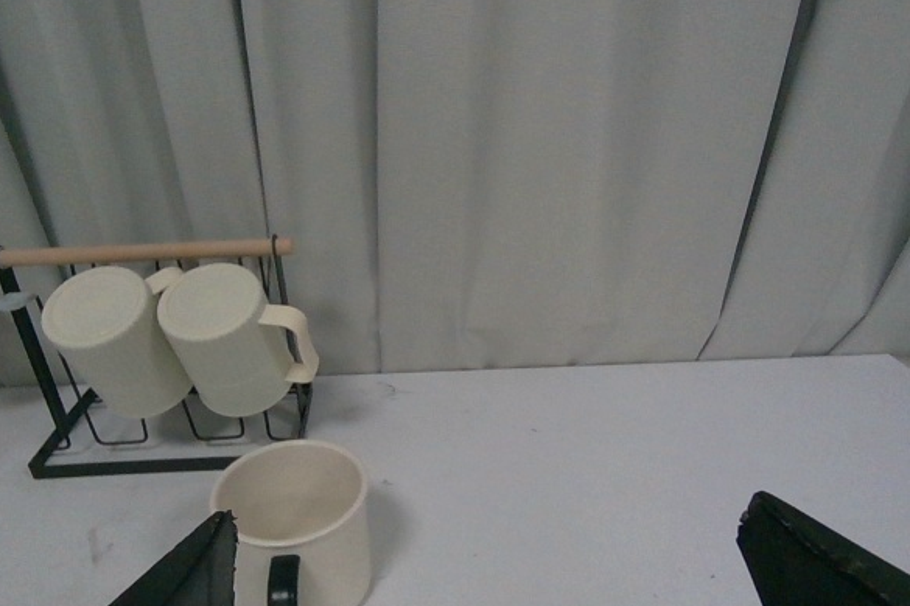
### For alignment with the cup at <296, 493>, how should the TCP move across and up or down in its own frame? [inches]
left 3.6 inches / down 8.6 inches

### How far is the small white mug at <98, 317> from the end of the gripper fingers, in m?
0.399 metres

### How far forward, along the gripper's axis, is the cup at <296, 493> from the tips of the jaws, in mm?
258 millimetres

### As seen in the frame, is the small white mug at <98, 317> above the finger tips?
yes

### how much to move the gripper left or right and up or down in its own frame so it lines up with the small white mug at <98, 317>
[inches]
left 8.9 inches / down 4.3 inches

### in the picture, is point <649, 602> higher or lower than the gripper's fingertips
lower

